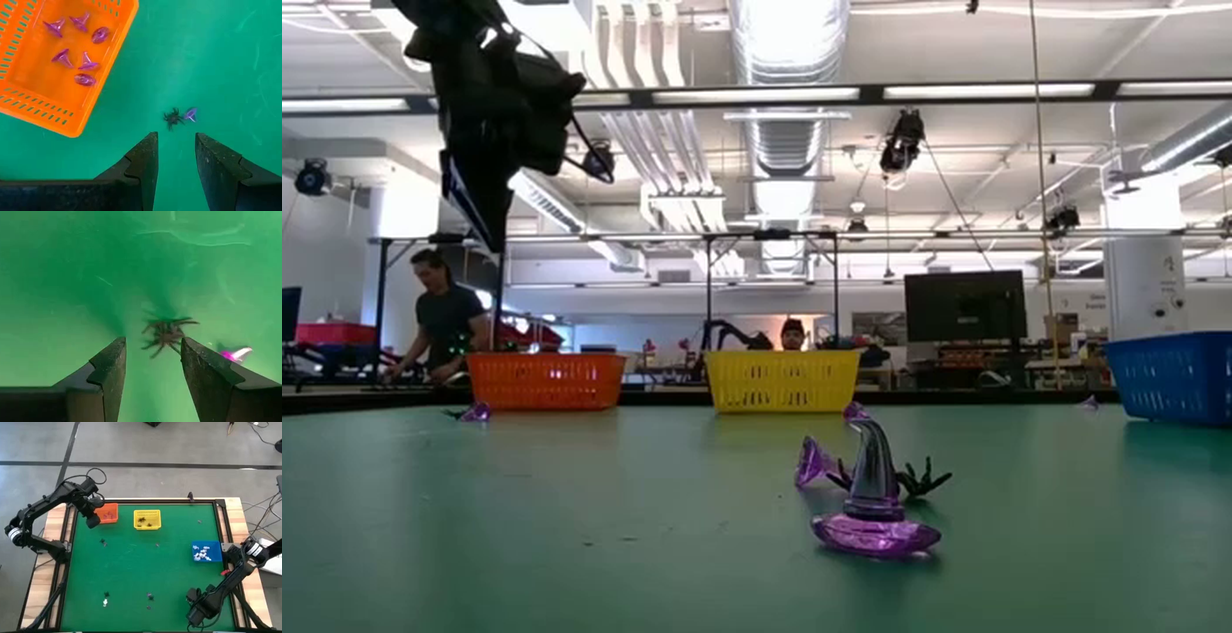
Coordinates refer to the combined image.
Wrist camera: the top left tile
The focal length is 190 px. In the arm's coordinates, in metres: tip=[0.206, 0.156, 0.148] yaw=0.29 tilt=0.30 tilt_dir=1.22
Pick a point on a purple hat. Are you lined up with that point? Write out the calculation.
Purple hat: pixel (191, 114)
Going straight down, the gripper lands at: (147, 109)
Gap right in the picture ~ 0.064 m
Gap up in the picture ~ -0.009 m
Picture right, in the arm's axes = (cos(yaw), sin(yaw)) = (cos(0.29), sin(0.29)) = (0.958, 0.286)
Picture up, in the arm's axes = (-sin(yaw), cos(yaw)) = (-0.286, 0.958)
Move = gap right * picture right + gap up * picture up = 0.064 * (0.958, 0.286) + (-0.009) * (-0.286, 0.958) = (0.064, 0.010) m
Goal = tip + move = (0.206, 0.156) + (0.064, 0.010) = (0.270, 0.166) m
Length of the move = sqrt(0.064**2 + 0.010**2) = 0.065 m
Lined up (within 0.02 m)? 0.065 >= 0.02, so no
